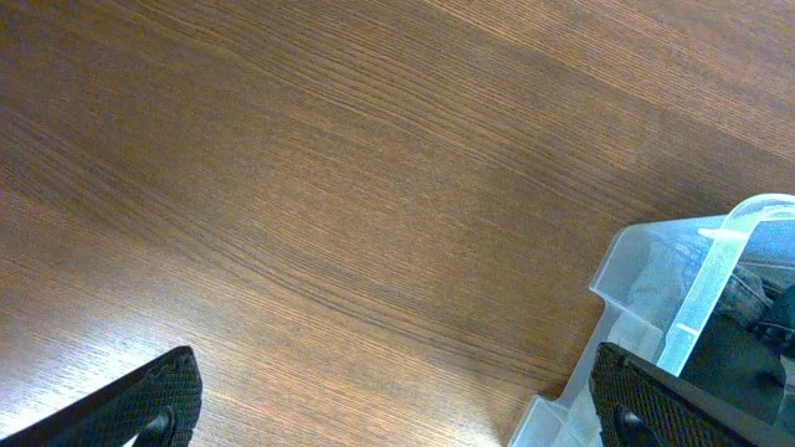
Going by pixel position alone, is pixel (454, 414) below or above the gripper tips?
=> below
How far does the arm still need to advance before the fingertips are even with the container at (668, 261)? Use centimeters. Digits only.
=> 17.4
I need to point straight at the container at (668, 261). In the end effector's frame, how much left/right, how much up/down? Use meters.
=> 0.193 right, then 0.077 down
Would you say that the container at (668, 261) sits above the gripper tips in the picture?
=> yes
